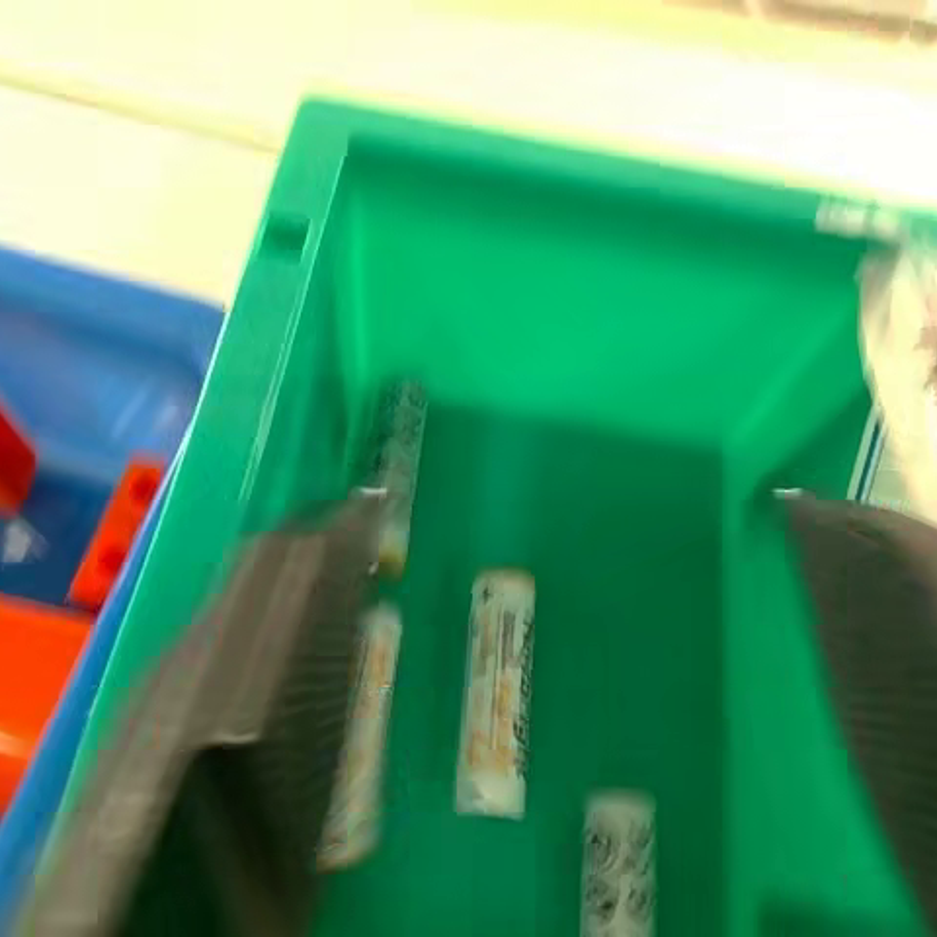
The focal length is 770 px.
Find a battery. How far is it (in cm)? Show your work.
Location: (492, 770)
Opposite edges: (489, 814), (505, 571)
Apparent span = sqrt((505 - 489)^2 + (814 - 571)^2) = 244 px
Real span ≈ 5.9 cm
Distance from the camera = focal length * real span / apparent span = 770 * 5.9 / 244 = 18.6 cm
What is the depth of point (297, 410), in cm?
13.6
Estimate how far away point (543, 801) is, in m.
0.181
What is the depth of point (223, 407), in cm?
12.1
